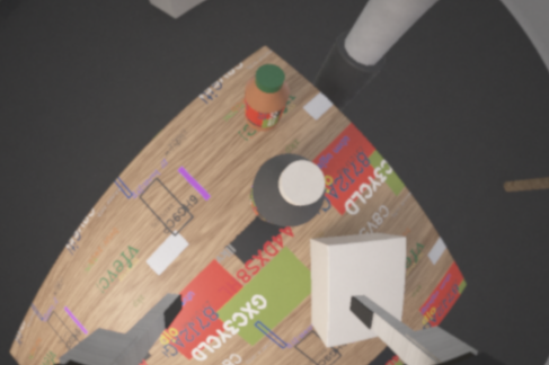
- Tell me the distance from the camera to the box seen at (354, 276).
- 25.6 centimeters
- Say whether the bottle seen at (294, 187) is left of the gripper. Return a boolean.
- false
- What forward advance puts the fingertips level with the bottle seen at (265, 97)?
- 10.8 centimeters
